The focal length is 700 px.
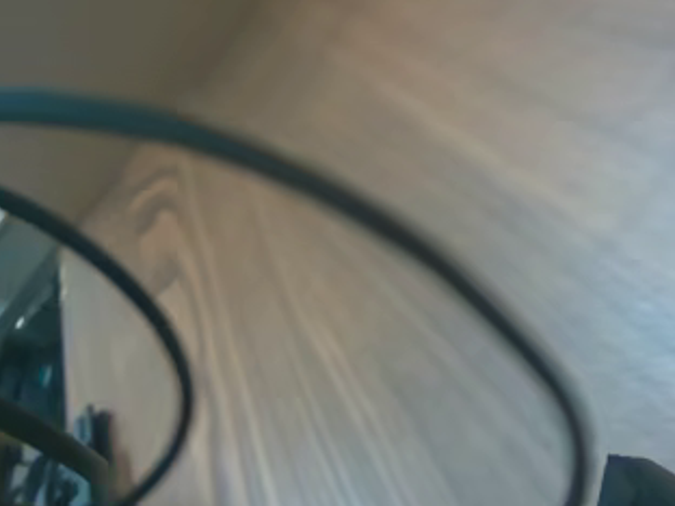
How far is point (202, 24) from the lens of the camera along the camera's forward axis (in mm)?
853

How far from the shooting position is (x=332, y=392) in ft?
1.34

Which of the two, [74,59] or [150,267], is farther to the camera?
[74,59]

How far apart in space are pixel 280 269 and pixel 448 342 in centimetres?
18.3

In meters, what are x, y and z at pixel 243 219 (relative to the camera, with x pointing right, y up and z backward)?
(-0.080, 0.029, -0.593)

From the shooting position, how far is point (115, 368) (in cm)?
62.9

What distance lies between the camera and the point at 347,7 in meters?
0.65

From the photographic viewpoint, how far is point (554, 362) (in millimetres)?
316

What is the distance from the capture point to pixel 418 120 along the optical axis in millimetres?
481

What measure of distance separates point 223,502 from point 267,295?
0.481ft

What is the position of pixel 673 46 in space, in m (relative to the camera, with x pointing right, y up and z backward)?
(0.169, 0.104, -0.355)

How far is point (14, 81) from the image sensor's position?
819 millimetres

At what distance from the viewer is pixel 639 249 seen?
12.32 inches

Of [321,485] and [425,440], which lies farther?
[321,485]

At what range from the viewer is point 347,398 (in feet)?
1.30

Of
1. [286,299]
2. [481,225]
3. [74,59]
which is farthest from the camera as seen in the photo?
[74,59]

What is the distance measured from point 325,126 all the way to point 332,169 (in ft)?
0.20

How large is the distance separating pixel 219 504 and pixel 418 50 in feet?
1.14

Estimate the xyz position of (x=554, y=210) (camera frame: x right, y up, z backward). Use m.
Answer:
(0.109, 0.021, -0.358)

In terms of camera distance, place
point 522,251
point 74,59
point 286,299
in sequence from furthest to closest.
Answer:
1. point 74,59
2. point 286,299
3. point 522,251

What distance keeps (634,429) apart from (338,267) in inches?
8.98

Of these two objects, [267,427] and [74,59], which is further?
[74,59]

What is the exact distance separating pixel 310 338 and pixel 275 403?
0.150 feet
